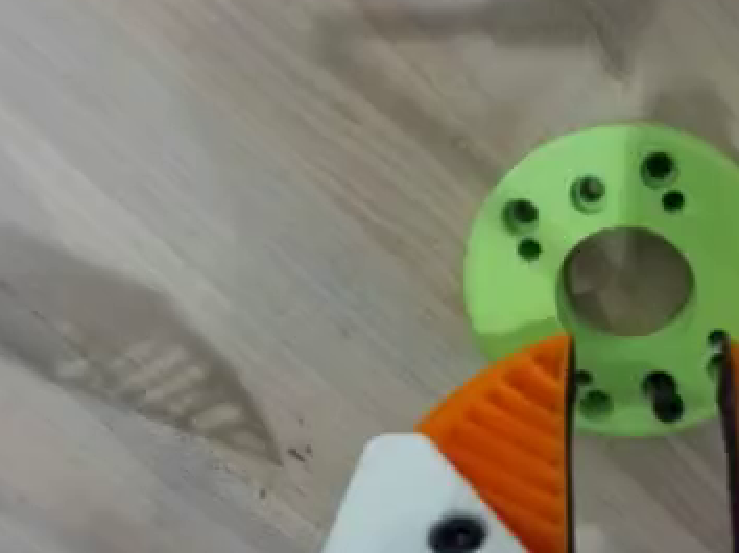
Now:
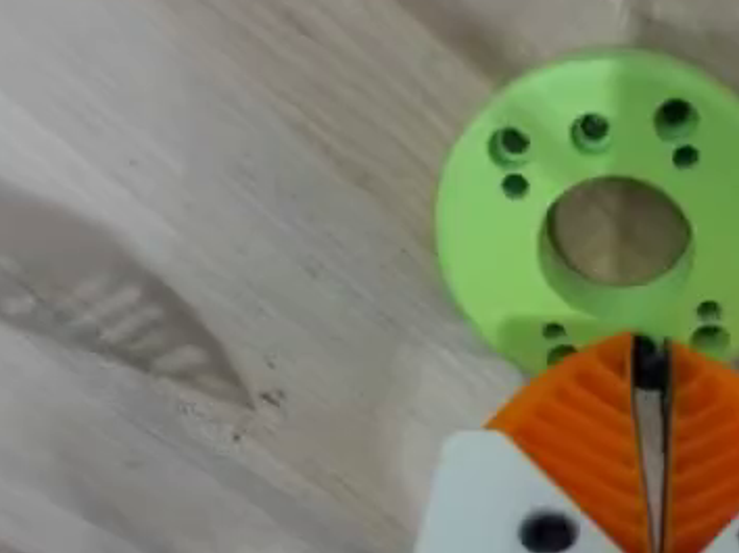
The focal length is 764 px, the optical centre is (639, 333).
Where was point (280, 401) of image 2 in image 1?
[307, 457]
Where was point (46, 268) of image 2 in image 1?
[102, 331]
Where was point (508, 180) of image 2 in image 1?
[523, 245]
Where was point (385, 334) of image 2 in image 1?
[408, 390]
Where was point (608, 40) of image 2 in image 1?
[607, 118]
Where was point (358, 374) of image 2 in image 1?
[381, 429]
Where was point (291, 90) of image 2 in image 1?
[335, 168]
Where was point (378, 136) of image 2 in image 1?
[410, 207]
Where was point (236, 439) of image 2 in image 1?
[263, 495]
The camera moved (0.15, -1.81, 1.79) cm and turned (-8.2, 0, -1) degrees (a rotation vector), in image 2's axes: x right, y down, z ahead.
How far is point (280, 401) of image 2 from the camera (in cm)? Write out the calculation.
In image 1: (307, 457)
Lens distortion: small
Corrected for the turn = (307, 457) rotated by (8.2, 0, 1) degrees = (310, 341)
Shift in y = 341 - 401 = -60 px
Pixels from centre = 341 - 333 = 8 px
Depth = (focal length * move down - pixels from centre * move ahead) / shift = (764 * (-1.81) - 8 * 1.79) / (-60) = (-1382.84 - 14.32) / (-60) = -1397.16 / (-60) = 23.3 cm
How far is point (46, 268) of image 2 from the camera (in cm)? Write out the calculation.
In image 1: (102, 331)
Lens distortion: small
Corrected for the turn = (102, 331) rotated by (8.2, 0, 1) degrees = (97, 211)
Shift in y = 211 - 268 = -57 px
Pixels from centre = 211 - 333 = -122 px
Depth = (focal length * move down - pixels from centre * move ahead) / shift = (764 * (-1.81) - (-122) * 1.79) / (-57) = (-1382.84 - (-218.38)) / (-57) = -1164.46 / (-57) = 20.4 cm
